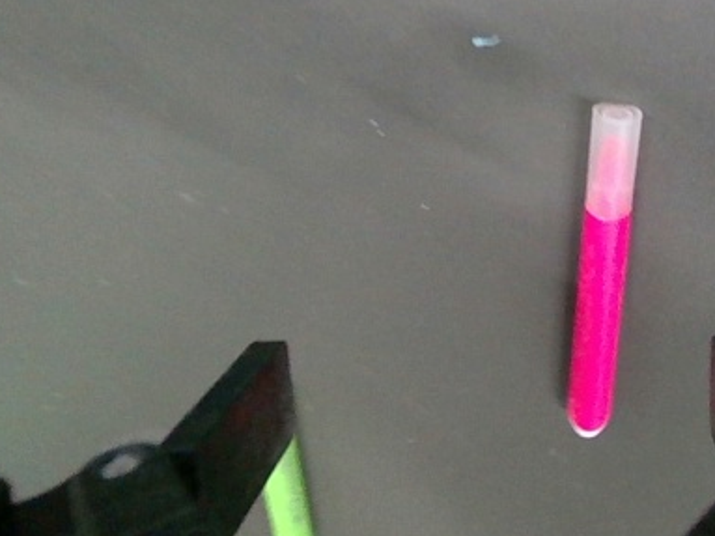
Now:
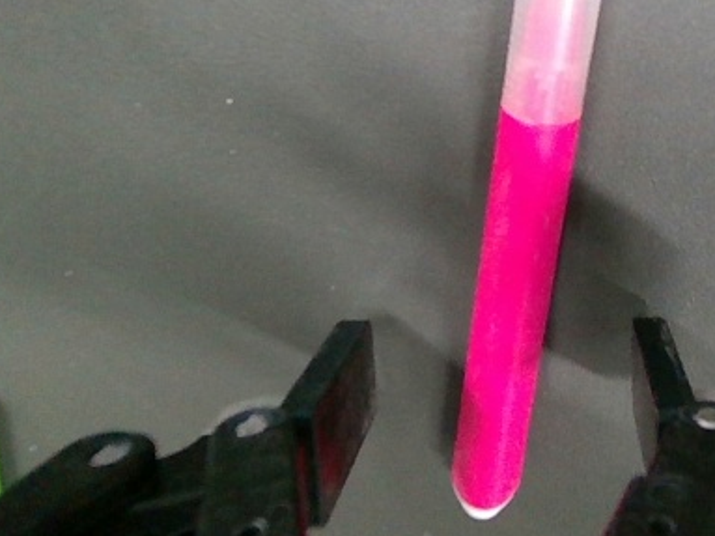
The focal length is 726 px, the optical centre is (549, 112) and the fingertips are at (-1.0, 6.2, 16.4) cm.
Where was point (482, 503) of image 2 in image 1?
[587, 426]
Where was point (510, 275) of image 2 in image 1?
[597, 300]
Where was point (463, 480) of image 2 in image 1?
[577, 414]
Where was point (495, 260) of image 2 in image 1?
[590, 293]
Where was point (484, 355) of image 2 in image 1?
[582, 349]
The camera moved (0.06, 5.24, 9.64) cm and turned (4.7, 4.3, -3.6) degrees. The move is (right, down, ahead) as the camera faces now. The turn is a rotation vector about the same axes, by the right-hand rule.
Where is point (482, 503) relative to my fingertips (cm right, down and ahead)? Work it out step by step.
In image 1: (587, 426)
Lens distortion: small, but the point shifts too little to triangulate reliably
Depth ≈ 16.5 cm
Right of the camera = (x - centre x) · depth / focal length = (482 - 549) · 16.5 / 726 = -1.5 cm
Down from the camera = (y - centre y) · depth / focal length = (503 - 112) · 16.5 / 726 = 8.9 cm
Offset = (right, down, depth) - fingertips = (-1.5, 8.9, 16.5) - (-1.0, 6.2, 16.4) = (-0.5, 2.7, 0.1) cm
Would closing now pinch that exact spot? no
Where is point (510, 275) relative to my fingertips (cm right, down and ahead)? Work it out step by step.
In image 1: (597, 300)
Lens distortion: small
Without the rotation = (597, 300) rotated by (-4.7, -4.3, 3.6) degrees = (529, 366)
Parallax in y = 366 - 275 = 91 px
Pixels from centre = 366 - 112 = 254 px
Depth = (focal length · move down - pixels from centre · move ahead) / parallax = (726 · 5.24 - 254 · 9.64) / 91 = (3804.24 - 2448.56) / 91 = 1355.68 / 91 = 14.9 cm
Right of the camera = (x - centre x) · depth / focal length = (510 - 549) · 14.9 / 726 = -0.8 cm
Down from the camera = (y - centre y) · depth / focal length = (275 - 112) · 14.9 / 726 = 3.3 cm
Offset = (right, down, depth) - fingertips = (-0.8, 3.3, 14.9) - (-1.0, 6.2, 16.4) = (0.2, -2.9, -1.5) cm
Would closing now pinch that exact spot? no
